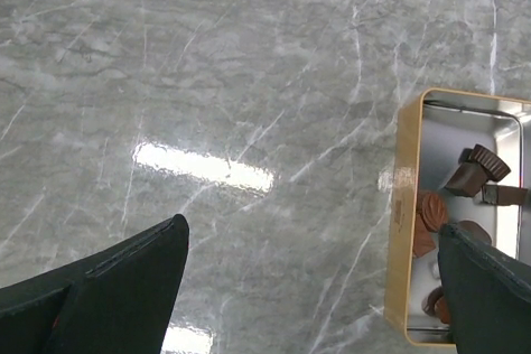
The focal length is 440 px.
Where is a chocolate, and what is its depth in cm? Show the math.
Position in the image: (495, 167)
Endpoints: (473, 149), (504, 176)
Apparent size = sqrt((504 - 473)^2 + (176 - 149)^2) = 41 px
Real size: about 3.4 cm
Distance = focal length * real size / apparent size = 440 * 3.4 / 41 = 36.5 cm
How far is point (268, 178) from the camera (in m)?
0.353
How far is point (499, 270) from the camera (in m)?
0.100
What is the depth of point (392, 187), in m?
0.369
